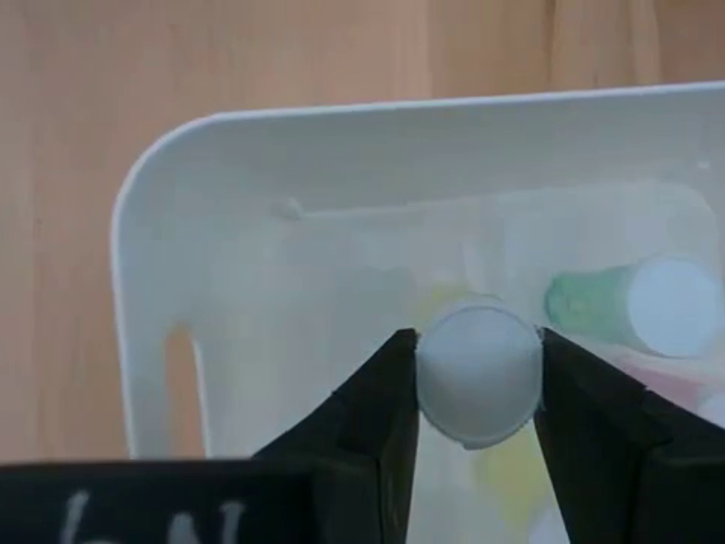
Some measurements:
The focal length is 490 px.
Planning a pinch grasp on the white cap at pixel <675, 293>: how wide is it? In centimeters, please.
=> 2.4 centimeters.
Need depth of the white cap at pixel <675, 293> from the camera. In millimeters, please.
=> 124 millimeters.
